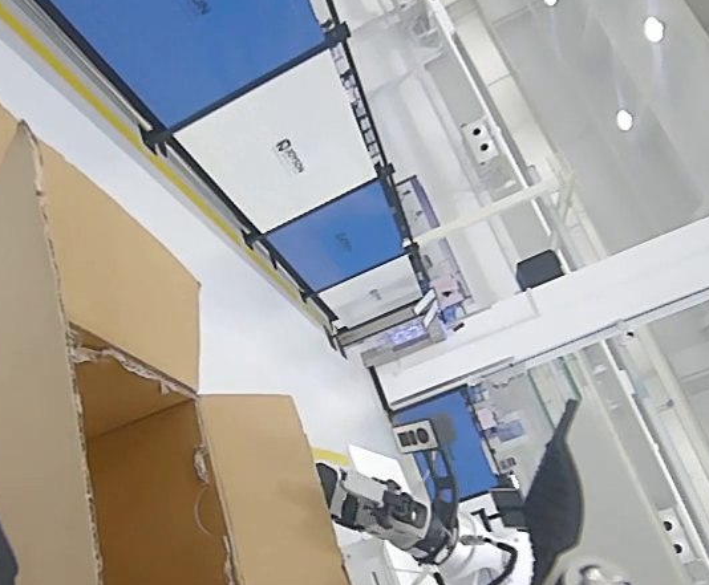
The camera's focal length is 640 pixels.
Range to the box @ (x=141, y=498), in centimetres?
56.4 centimetres.
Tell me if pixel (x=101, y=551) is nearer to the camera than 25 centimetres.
No.
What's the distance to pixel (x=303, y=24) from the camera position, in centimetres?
309.8 centimetres.
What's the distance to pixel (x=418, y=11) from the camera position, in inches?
351.3 inches.
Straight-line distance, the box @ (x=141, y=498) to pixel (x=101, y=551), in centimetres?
6.6 centimetres.
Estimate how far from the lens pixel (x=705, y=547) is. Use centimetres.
829.6 centimetres.
